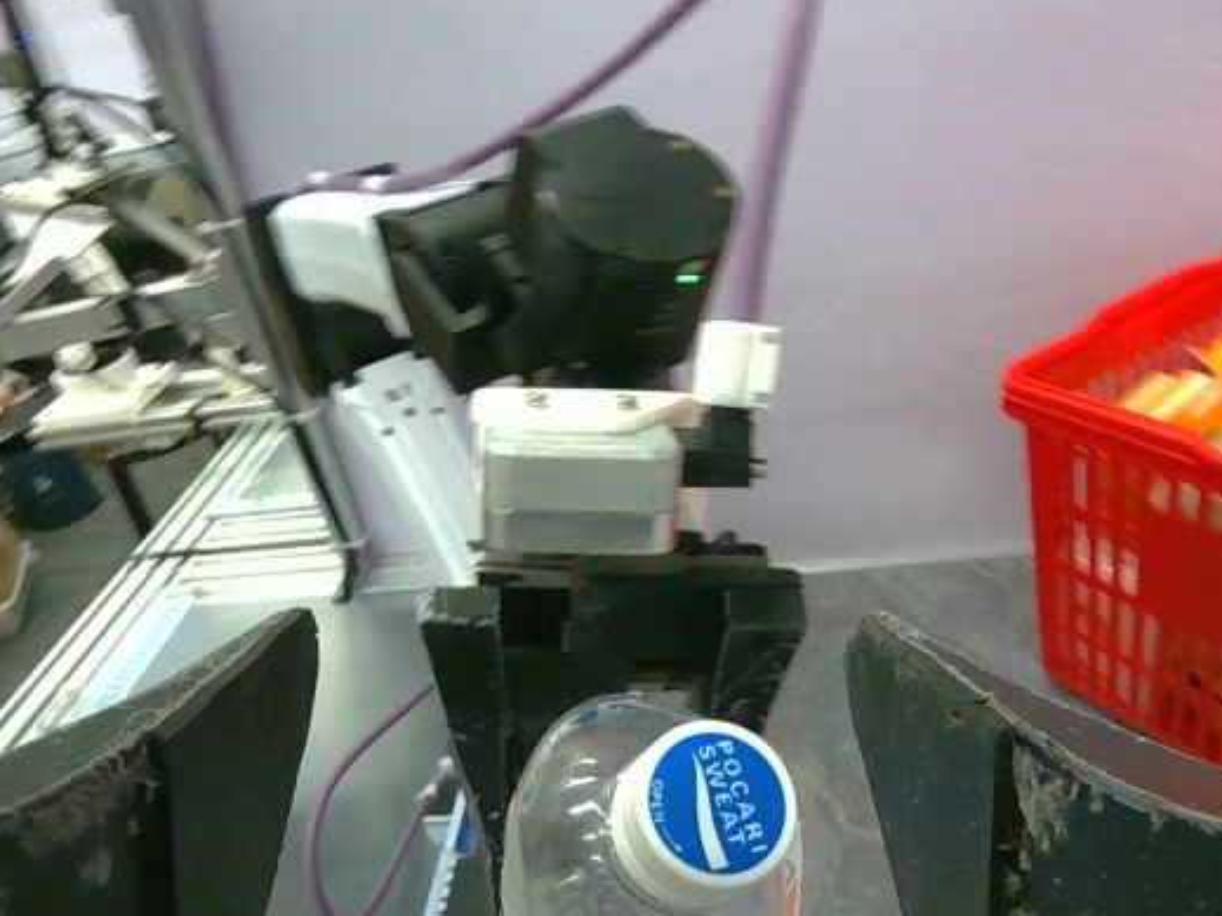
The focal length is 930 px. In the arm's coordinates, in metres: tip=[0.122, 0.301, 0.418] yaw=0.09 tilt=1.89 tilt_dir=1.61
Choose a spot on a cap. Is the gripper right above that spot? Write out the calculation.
Cap: at (707, 808)
Where the gripper would land: (613, 789)
Offset right in the image ≈ 0.016 m
Offset up in the image ≈ -0.008 m
Image right, in the arm's axes = (cos(yaw), sin(yaw)) = (cos(0.09), sin(0.09)) = (0.996, 0.090)
Image up, in the arm's axes = (-sin(yaw), cos(yaw)) = (-0.090, 0.996)
Move = offset right × image right + offset up × image up = 0.016 × (0.996, 0.090) + (-0.008) × (-0.090, 0.996) = (0.017, -0.007) m
Goal = tip + move = (0.122, 0.301) + (0.017, -0.007) = (0.139, 0.294) m
Length of the move = √(0.017² + (-0.007)²) = 0.018 m
Lined up (within 0.02 m)? 0.018 < 0.02, so yes
